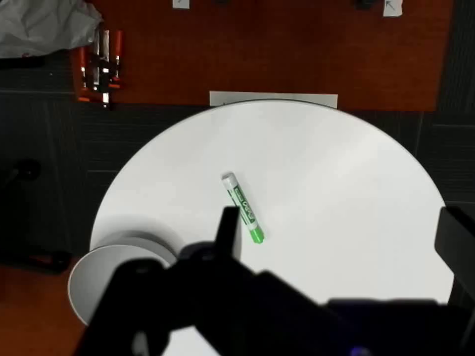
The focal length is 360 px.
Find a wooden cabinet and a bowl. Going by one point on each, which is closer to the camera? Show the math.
Wooden cabinet: at (267, 50), depth ≈ 118.6 cm
Bowl: at (93, 277), depth ≈ 57.9 cm
Depths: 57.9 < 118.6
Answer: bowl
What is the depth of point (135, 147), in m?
1.294
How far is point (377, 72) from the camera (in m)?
1.214
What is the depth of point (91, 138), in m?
1.284
